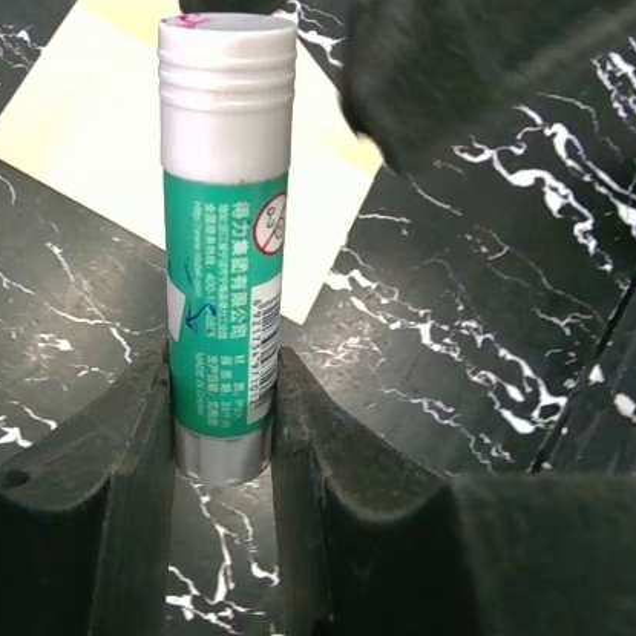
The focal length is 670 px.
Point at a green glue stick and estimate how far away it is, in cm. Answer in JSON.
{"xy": [226, 52], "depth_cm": 8.5}
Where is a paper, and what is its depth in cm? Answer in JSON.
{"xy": [77, 126], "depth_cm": 40.3}
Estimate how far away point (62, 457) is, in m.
0.08
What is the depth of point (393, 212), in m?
0.44
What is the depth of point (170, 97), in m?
0.09
